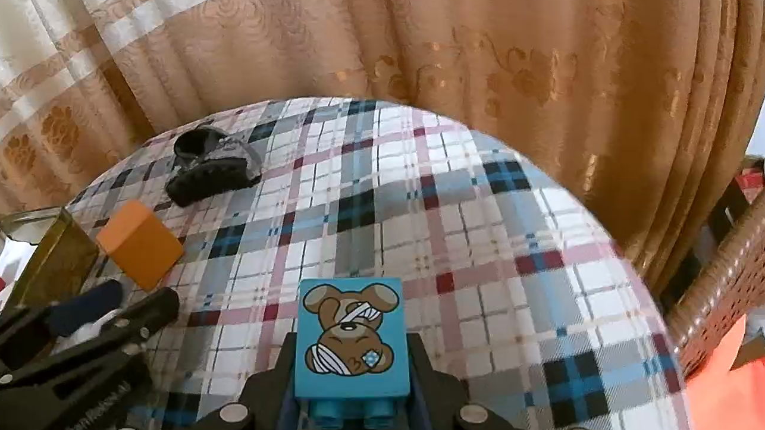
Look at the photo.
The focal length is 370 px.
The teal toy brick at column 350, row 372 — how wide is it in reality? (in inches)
Looks like 1.2 in.
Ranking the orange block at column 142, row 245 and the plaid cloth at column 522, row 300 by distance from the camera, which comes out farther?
The more distant is the orange block.
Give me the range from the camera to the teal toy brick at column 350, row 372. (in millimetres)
The camera is 96 mm from the teal toy brick at column 350, row 372.
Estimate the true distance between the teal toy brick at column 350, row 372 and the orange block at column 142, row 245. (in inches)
Close to 6.4 in.
